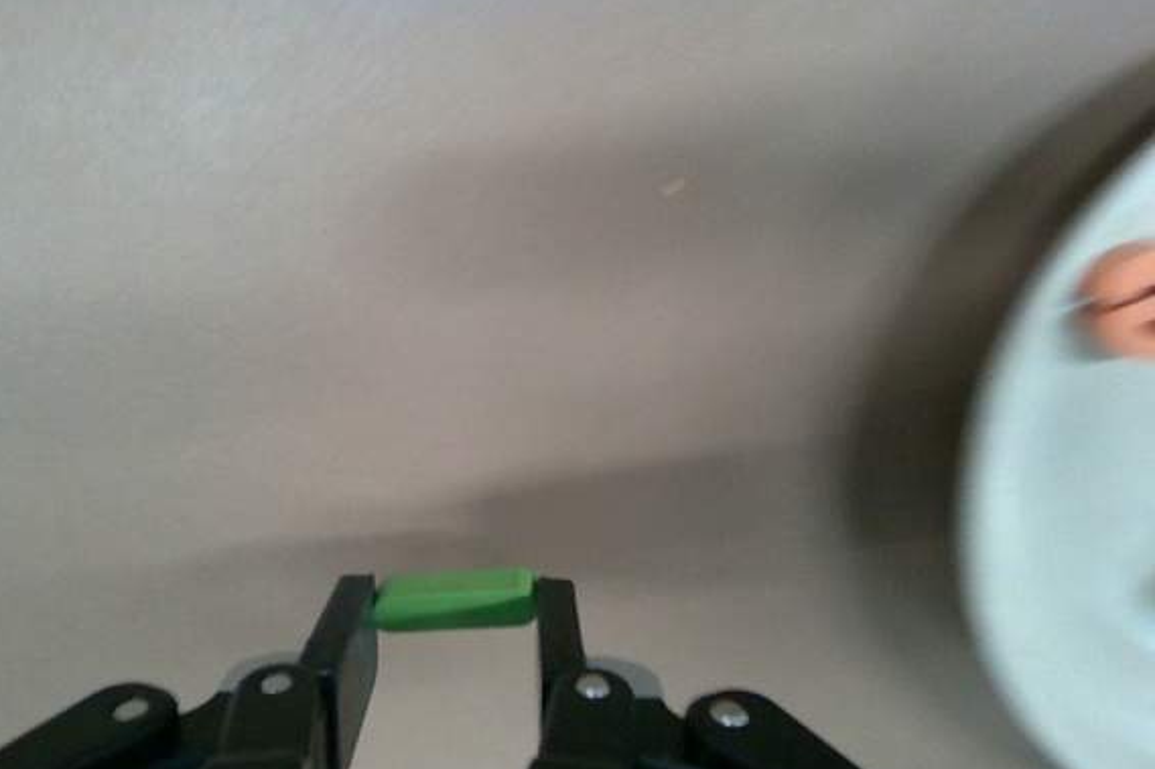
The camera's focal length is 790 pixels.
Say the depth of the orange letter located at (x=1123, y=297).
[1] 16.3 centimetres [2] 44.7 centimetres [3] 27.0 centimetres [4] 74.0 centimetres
1

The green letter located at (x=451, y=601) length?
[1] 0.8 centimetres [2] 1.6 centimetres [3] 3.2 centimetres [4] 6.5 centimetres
3

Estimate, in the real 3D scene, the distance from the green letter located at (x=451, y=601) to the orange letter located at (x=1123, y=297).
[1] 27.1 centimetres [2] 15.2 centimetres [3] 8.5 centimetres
2

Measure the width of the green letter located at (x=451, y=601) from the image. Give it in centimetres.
1.1 centimetres

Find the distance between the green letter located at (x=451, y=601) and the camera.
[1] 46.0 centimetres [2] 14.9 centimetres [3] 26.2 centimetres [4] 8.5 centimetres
2

